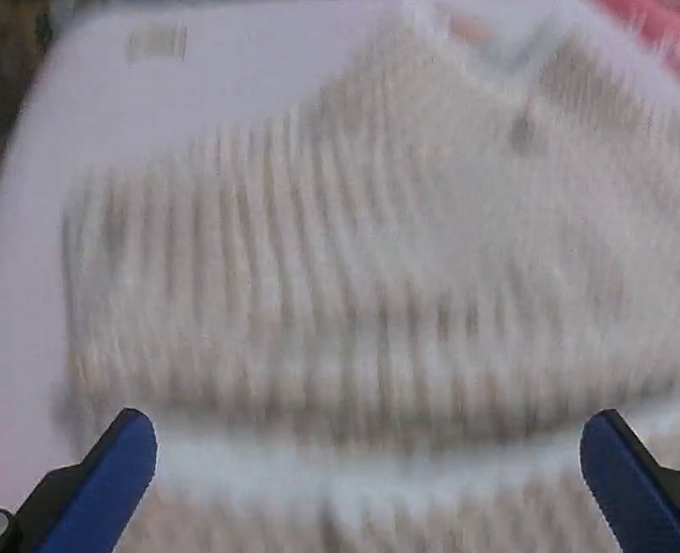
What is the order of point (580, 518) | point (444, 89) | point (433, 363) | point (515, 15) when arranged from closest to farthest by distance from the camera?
point (580, 518) < point (433, 363) < point (444, 89) < point (515, 15)

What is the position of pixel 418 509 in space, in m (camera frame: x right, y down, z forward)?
(0.027, 0.080, 0.167)

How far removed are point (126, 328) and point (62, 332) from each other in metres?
0.062

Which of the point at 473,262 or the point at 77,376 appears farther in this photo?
the point at 473,262

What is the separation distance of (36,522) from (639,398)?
207 mm

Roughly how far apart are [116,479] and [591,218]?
24.9 centimetres

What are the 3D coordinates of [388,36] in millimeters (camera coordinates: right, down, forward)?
(31, -159, 321)

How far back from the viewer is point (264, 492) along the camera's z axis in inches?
6.70

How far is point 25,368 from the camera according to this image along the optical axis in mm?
217

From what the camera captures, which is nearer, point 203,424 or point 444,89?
point 203,424

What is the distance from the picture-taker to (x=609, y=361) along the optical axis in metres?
0.193

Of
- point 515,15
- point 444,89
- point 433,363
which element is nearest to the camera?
point 433,363

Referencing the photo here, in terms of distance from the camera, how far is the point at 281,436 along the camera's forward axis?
18.5cm

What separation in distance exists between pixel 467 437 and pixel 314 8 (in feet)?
1.424

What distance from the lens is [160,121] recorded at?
0.335 meters

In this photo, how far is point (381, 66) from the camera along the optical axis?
0.307 metres

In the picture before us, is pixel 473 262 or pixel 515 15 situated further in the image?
pixel 515 15

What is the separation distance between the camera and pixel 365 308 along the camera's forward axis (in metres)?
0.211

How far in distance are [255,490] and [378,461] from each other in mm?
46

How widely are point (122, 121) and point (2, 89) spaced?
1.093m

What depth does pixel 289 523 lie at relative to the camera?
6.57 inches

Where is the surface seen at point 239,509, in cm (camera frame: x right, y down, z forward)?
(-3.5, 7.9, 16.5)

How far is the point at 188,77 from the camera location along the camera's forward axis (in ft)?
1.219
